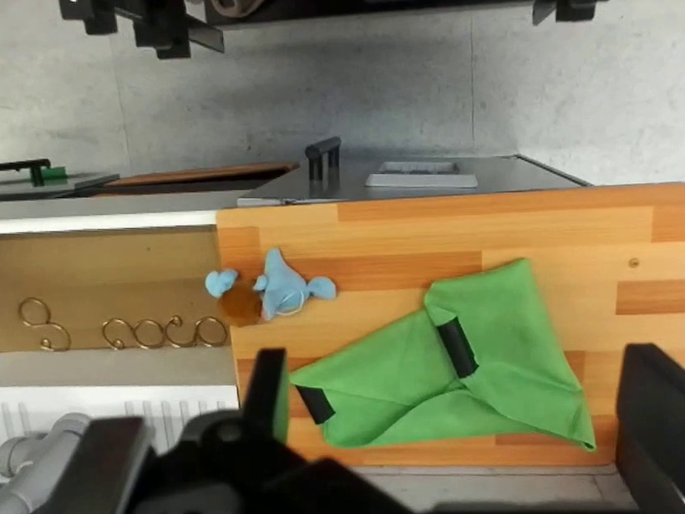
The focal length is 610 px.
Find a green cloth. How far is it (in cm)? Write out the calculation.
Location: (515, 326)
Opposite edges: (314, 420), (563, 353)
Size in the image = √((563 - 314)² + (420 - 353)²) = 258 px
Physical size ≈ 23.4 cm
Distance = focal length · physical size / size in the image = 610 · 23.4 / 258 = 55.3 cm
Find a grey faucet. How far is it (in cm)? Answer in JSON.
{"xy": [23, 493], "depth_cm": 44.1}
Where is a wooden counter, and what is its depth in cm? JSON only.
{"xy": [600, 221], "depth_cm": 50.2}
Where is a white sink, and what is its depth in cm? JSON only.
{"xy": [73, 372], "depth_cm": 65.0}
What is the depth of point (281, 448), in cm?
11.0
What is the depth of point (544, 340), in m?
0.506
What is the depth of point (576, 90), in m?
1.041
